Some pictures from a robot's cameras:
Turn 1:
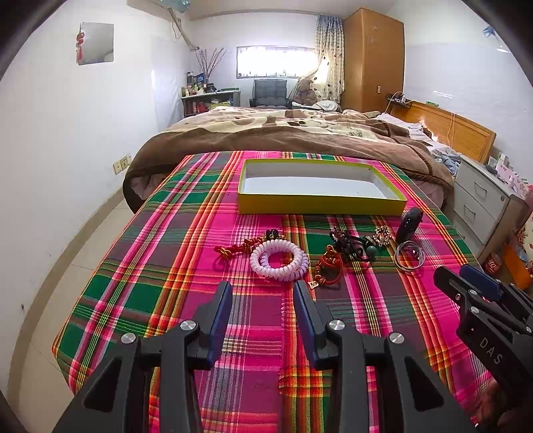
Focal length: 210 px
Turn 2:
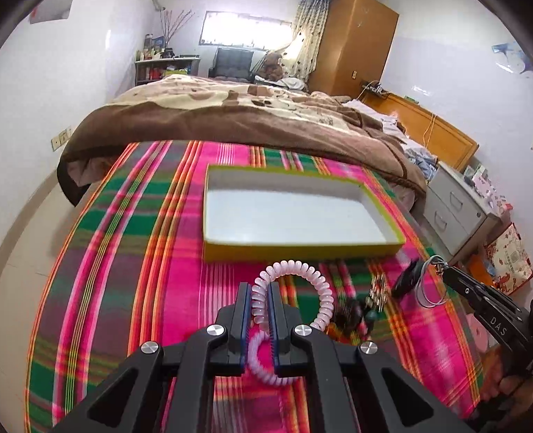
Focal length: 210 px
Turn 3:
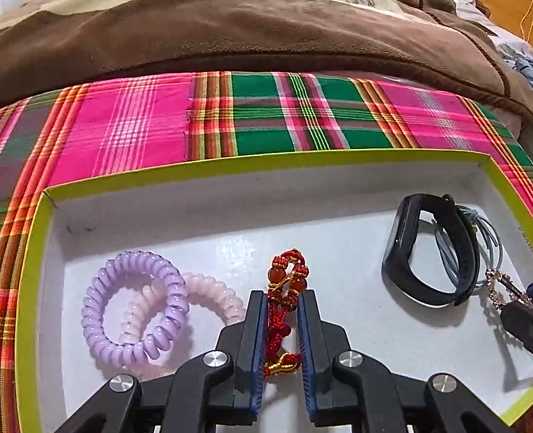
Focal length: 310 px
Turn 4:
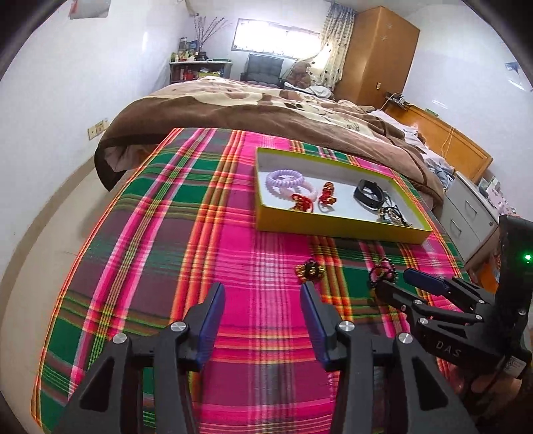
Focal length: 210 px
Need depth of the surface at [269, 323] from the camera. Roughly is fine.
153 mm.
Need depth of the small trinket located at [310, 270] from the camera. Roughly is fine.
185 mm.
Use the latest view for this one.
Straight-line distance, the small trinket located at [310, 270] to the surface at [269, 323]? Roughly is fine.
63 mm.
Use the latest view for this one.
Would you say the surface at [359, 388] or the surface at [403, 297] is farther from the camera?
The surface at [403, 297].
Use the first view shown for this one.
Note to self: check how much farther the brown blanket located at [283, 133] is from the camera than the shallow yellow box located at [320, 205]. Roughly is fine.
600 mm.
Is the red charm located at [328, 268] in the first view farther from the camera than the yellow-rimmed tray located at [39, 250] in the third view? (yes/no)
Yes.
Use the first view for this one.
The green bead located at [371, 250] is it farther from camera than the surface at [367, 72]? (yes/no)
No.
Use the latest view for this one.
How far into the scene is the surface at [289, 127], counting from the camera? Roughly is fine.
712 mm.
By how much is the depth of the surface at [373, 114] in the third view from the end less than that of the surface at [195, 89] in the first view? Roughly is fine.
631 mm.
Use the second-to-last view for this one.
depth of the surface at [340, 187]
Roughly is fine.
165 mm.
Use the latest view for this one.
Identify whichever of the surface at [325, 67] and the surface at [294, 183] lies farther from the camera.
The surface at [325, 67].
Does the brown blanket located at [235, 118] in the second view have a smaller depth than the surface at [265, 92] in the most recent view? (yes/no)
Yes.
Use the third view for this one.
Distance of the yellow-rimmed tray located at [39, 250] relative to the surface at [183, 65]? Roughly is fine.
449 mm.
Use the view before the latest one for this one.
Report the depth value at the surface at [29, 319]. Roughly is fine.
90 mm.
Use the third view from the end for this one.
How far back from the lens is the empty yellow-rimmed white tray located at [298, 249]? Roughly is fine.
220 mm.
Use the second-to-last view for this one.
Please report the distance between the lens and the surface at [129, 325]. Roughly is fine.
114 mm.
